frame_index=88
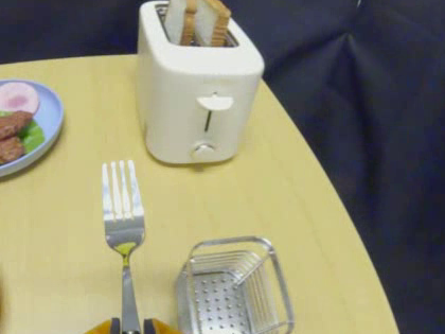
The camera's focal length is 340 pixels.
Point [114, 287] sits 316 mm from the camera.
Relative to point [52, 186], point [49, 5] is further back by 185 mm.
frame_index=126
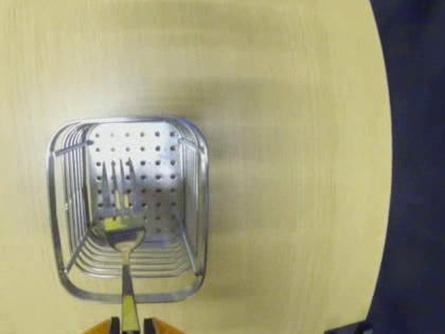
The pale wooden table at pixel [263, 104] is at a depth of 276 mm.
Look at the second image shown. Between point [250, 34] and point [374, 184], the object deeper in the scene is point [374, 184].
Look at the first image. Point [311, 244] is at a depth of 415 mm.
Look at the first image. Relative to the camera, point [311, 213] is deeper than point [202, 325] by 149 mm.
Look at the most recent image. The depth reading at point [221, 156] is 273 mm.
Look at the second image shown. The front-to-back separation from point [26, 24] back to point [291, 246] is 80 mm.
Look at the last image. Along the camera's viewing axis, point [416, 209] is 781 mm out.
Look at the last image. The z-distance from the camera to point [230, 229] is 284 mm.
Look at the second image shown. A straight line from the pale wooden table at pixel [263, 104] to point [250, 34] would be 68 mm long.
